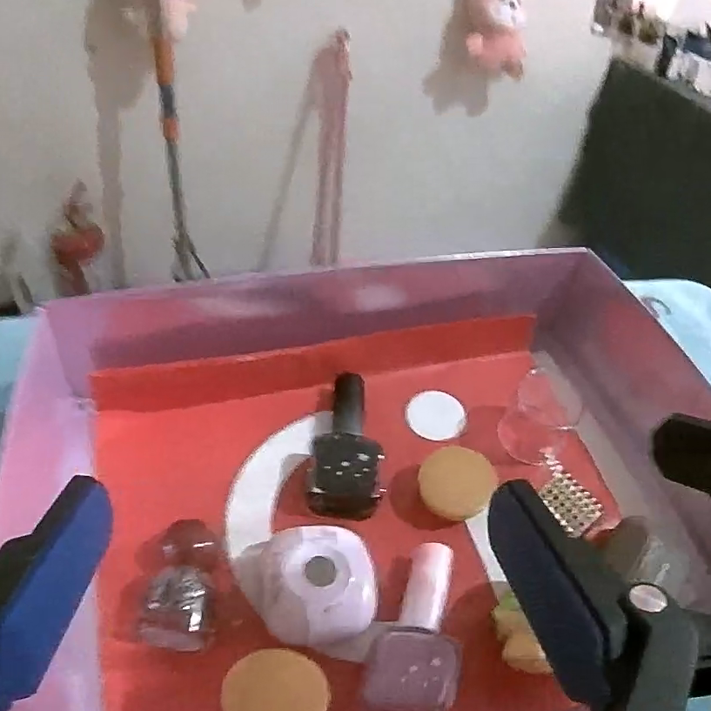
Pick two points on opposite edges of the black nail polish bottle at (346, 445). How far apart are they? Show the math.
True span ~ 3.2 cm
Opposite edges: (313, 442), (382, 449)
Span in the image = sqrt((382 - 313)**2 + (449 - 442)**2) = 69 px
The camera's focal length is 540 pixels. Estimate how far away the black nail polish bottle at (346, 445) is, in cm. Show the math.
Distance from the camera = focal length * true span / span in the image = 540 * 3.2 / 69 = 25.0 cm
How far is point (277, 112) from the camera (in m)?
1.14
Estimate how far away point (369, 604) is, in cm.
18.5
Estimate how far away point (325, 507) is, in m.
0.23
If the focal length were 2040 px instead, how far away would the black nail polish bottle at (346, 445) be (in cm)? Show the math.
Distance from the camera = focal length * true span / span in the image = 2040 * 3.2 / 69 = 94.6 cm
